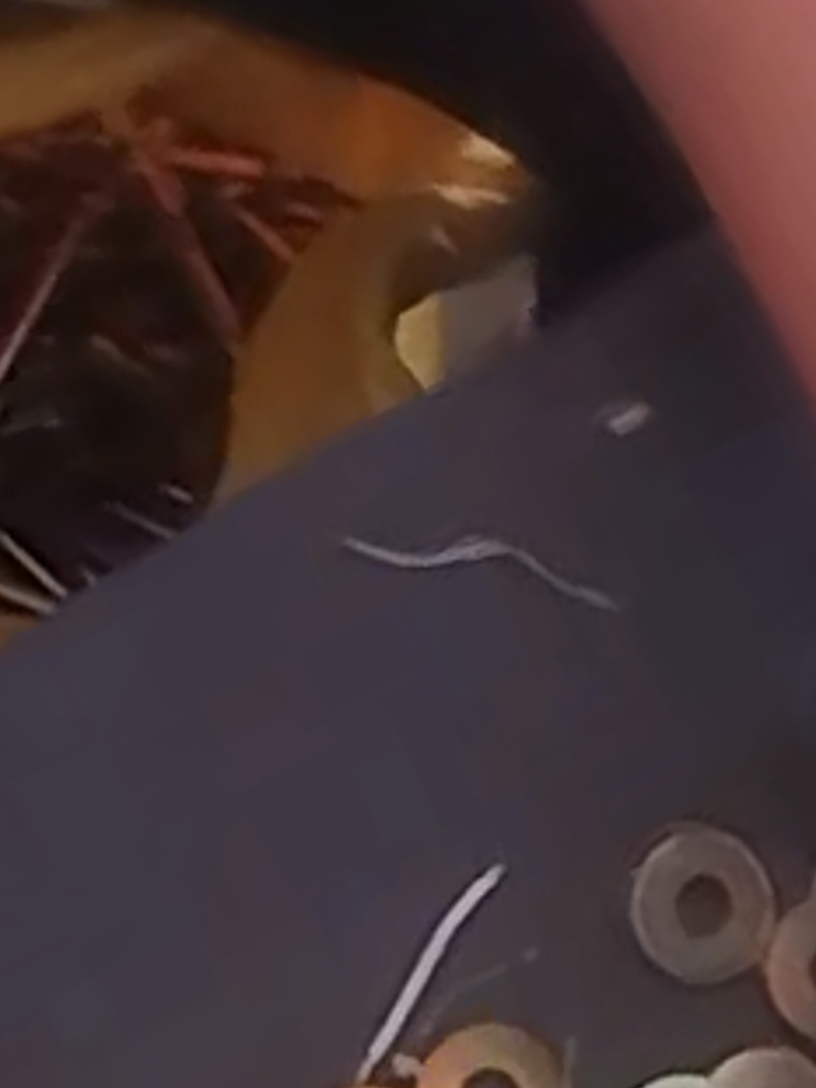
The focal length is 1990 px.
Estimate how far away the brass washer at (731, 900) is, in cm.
33.2
